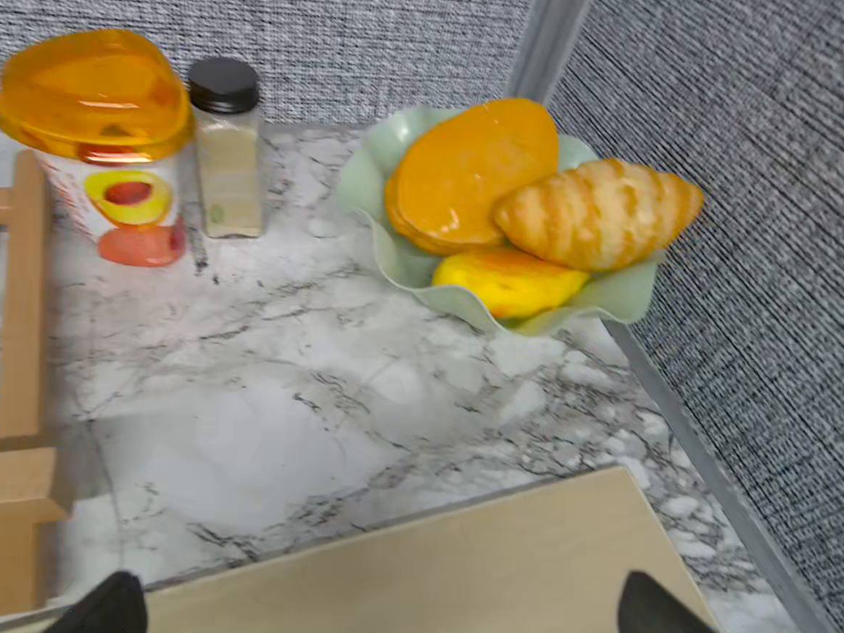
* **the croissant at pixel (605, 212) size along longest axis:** 13 centimeters
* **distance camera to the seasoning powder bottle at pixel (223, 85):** 30 centimeters
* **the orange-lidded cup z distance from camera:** 26 centimeters
